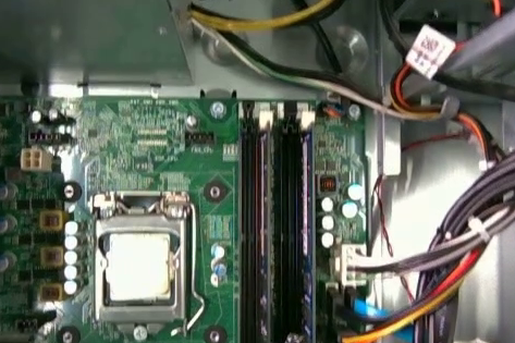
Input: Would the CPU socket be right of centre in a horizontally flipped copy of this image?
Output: yes
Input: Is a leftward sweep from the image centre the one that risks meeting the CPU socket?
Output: yes
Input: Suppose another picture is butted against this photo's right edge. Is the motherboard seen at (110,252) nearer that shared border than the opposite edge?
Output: no
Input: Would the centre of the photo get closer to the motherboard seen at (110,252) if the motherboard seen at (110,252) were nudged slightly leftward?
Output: no
